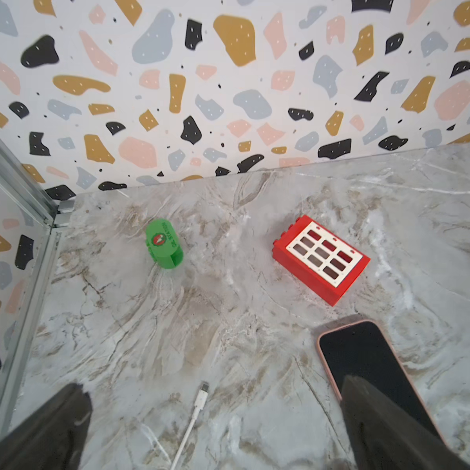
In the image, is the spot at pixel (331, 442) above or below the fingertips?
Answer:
below
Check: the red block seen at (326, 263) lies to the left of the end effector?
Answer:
nope
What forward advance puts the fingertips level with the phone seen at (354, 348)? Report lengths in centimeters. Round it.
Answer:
15
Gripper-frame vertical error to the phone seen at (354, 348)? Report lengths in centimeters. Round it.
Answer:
down 14
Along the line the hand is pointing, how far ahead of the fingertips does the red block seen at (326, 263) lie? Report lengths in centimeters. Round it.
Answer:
21
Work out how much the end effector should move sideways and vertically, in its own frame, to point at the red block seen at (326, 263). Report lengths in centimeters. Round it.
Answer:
right 13, down 7
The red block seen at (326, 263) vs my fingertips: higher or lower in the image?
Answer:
higher
